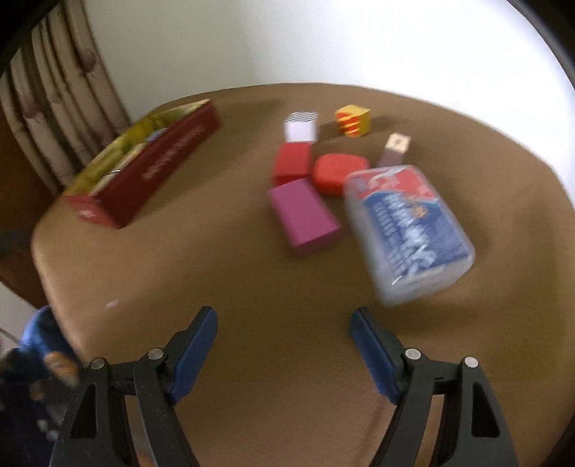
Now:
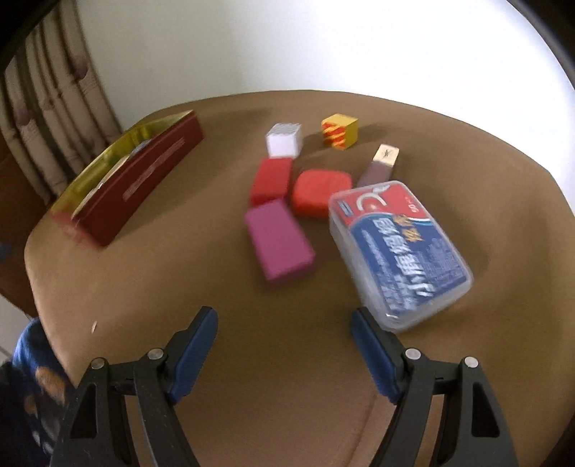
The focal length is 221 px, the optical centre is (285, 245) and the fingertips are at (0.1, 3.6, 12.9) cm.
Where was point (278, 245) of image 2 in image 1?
[303, 217]
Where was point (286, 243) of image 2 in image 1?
[311, 215]
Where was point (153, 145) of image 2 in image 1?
[171, 131]
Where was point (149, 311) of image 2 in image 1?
[169, 288]
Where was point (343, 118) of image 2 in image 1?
[356, 108]
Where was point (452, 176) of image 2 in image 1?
[458, 165]
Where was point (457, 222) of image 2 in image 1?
[463, 207]
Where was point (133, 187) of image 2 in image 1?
[152, 169]
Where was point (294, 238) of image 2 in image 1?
[319, 211]
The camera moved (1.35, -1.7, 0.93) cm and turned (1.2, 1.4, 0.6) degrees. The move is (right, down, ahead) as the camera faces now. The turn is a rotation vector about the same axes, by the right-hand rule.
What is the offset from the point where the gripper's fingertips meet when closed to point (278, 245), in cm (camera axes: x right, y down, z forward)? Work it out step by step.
Same point in image 1: (303, 217)
Lens distortion: small
Corrected for the turn = (303, 217) rotated by (-1.2, -1.4, -0.6) degrees = (297, 222)
Disparity in y = 222 − 245 = -23 px
Pixels from centre = 222 − 245 = -23 px
Depth = (focal length × move down − pixels from centre × move ahead) ÷ disparity = (221 × (-1.7) − (-23) × 0.93) ÷ (-23) = (-375.7 − (-21.39)) ÷ (-23) = -354.31 ÷ (-23) = 15.4 cm
Right of the camera = (x − centre x) × depth ÷ focal length = (278 − 285) × 15.4 ÷ 221 = -0.5 cm
Down from the camera = (y − centre y) × depth ÷ focal length = (245 − 245) × 15.4 ÷ 221 = 0.0 cm
From the fingertips = (right, down, depth) − fingertips = (-0.5, 0.0, 15.4) − (0.1, 3.6, 12.9) = (-0.6, -3.6, 2.5) cm
Between the fingers? no
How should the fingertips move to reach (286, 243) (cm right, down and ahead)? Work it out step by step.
Same point in image 1: (311, 215)
Lens distortion: small
Corrected for the turn = (311, 215) rotated by (-1.2, -1.4, -0.6) degrees = (305, 220)
Disparity in y = 220 − 243 = -23 px
Pixels from centre = 220 − 245 = -25 px
Depth = (focal length × move down − pixels from centre × move ahead) ÷ disparity = (221 × (-1.7) − (-25) × 0.93) ÷ (-23) = (-375.7 − (-23.25)) ÷ (-23) = -352.45 ÷ (-23) = 15.3 cm
Right of the camera = (x − centre x) × depth ÷ focal length = (286 − 285) × 15.3 ÷ 221 = 0.1 cm
Down from the camera = (y − centre y) × depth ÷ focal length = (243 − 245) × 15.3 ÷ 221 = -0.1 cm
From the fingertips = (right, down, depth) − fingertips = (0.1, -0.1, 15.3) − (0.1, 3.6, 12.9) = (0.0, -3.7, 2.4) cm
Between the fingers? no
